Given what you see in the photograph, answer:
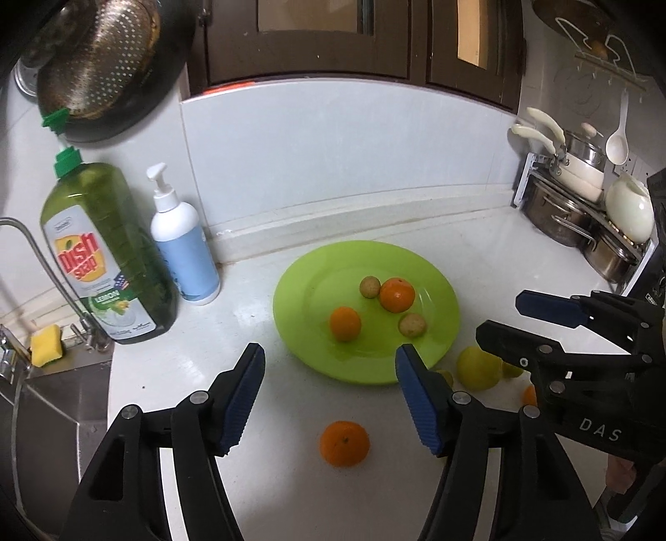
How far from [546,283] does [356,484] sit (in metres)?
0.441

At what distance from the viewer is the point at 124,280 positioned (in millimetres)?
204

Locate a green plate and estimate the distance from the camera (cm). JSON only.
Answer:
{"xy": [300, 291], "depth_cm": 31.0}

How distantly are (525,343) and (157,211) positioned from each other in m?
0.330

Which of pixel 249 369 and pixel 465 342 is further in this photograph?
pixel 465 342

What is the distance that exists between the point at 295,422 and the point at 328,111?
371 mm

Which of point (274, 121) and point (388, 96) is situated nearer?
point (274, 121)

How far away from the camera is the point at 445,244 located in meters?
0.409

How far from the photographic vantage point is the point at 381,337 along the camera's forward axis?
0.273 meters

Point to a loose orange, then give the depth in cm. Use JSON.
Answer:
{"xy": [344, 443], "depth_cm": 16.5}

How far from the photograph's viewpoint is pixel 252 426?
205 mm

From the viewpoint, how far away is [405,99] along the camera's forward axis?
1.006 ft

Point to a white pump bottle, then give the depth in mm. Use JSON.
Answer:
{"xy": [185, 246], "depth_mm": 247}

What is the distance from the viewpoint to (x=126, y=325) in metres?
0.232

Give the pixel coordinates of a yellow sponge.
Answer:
(47, 346)

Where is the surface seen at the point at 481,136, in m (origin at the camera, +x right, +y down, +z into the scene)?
(0.314, -0.302, 0.396)

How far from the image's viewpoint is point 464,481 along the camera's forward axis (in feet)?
0.136

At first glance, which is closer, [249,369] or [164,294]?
[249,369]

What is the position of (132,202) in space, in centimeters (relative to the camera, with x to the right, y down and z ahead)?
(-22.2, -9.1, 21.4)

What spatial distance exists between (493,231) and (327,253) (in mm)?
366

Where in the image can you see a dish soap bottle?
(104, 250)

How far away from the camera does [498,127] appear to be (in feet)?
1.276

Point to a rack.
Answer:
(590, 208)
